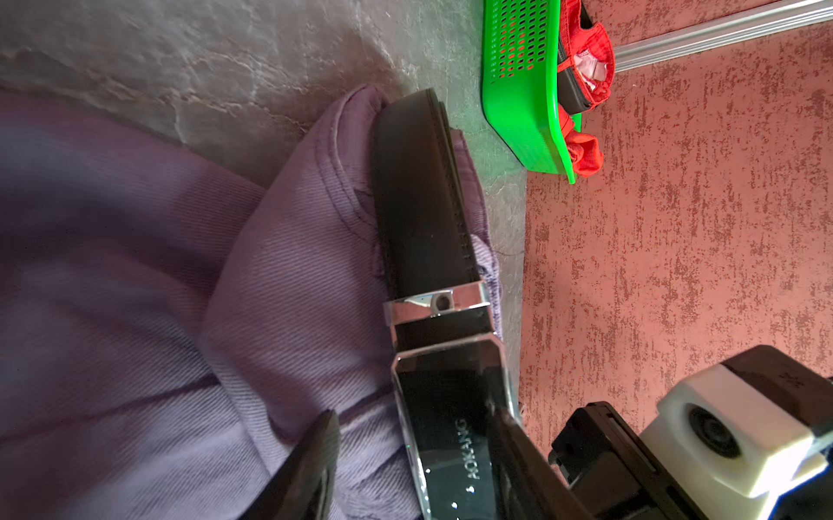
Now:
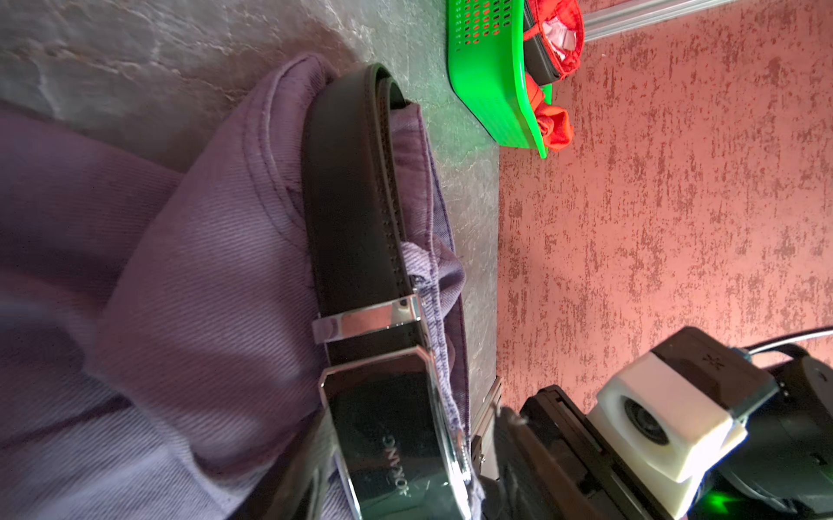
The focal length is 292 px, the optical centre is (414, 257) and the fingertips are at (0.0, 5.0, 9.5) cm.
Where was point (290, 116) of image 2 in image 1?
[354, 131]
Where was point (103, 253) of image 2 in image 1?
[205, 252]
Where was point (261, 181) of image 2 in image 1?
[332, 183]
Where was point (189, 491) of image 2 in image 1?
[254, 469]
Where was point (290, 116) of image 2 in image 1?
[355, 130]
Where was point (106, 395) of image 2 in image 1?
[199, 373]
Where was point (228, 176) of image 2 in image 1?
[304, 180]
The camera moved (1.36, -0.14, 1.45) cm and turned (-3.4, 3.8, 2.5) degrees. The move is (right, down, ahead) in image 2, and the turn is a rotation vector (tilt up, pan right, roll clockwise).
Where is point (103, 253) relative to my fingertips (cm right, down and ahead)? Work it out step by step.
Match in image 1: (205, 252)
Lens distortion: small
With the camera's turn undone = (205, 252) rotated by (3.4, -3.8, -2.5) degrees = (173, 244)
Parallax in x = 173 − 103 = 70 px
Pixels from centre = 173 − 414 = -241 px
Depth = (focal length × move right − pixels from centre × move ahead) ÷ parallax = (292 × 1.36 − (-241) × 1.45) ÷ 70 = (397.12 − (-349.45)) ÷ 70 = 746.57 ÷ 70 = 10.7 cm
Right of the camera = (x − centre x) × depth ÷ focal length = (103 − 414) × 10.7 ÷ 292 = -11.4 cm
Down from the camera = (y − centre y) × depth ÷ focal length = (253 − 257) × 10.7 ÷ 292 = -0.1 cm
Offset = (right, down, depth) − fingertips = (-11.4, -0.1, 10.7) − (0.0, 5.0, 9.5) = (-11.4, -5.1, 1.2) cm
Between the fingers? no
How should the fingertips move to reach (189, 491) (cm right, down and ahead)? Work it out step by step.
Match in image 1: (254, 469)
Lens distortion: small
With the camera's turn undone = (254, 469) rotated by (3.4, -3.8, -2.5) degrees = (244, 458)
Parallax in x = 244 − 189 = 55 px
Pixels from centre = 244 − 414 = -170 px
Depth = (focal length × move right − pixels from centre × move ahead) ÷ parallax = (292 × 1.36 − (-170) × 1.45) ÷ 55 = (397.12 − (-246.5)) ÷ 55 = 643.62 ÷ 55 = 11.7 cm
Right of the camera ≈ -9.0 cm
Down from the camera ≈ 8.8 cm
Offset = (right, down, depth) − fingertips = (-9.0, 8.8, 11.7) − (0.0, 5.0, 9.5) = (-9.0, 3.8, 2.2) cm
Between the fingers? no
